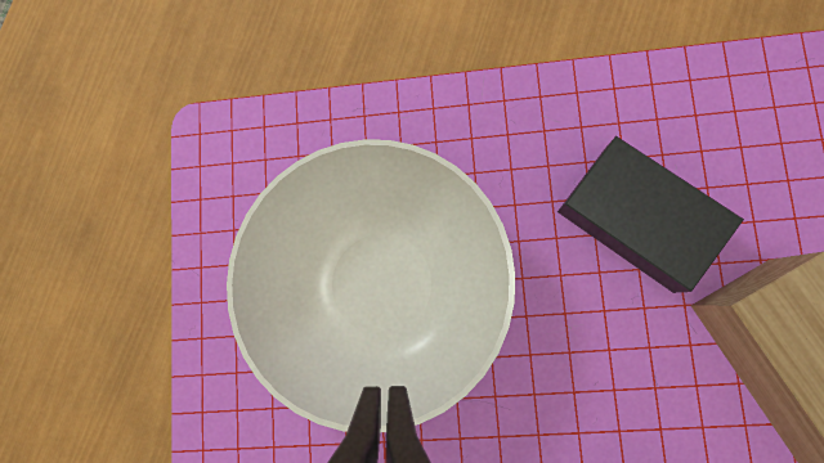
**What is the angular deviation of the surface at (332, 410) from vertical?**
About 20 degrees

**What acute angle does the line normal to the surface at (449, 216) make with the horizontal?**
About 43 degrees

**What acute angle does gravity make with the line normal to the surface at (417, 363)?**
About 41 degrees

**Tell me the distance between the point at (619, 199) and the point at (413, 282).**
About 0.12 m

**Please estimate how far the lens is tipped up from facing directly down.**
About 10 degrees

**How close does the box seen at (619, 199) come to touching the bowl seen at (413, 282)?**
About 0.04 m

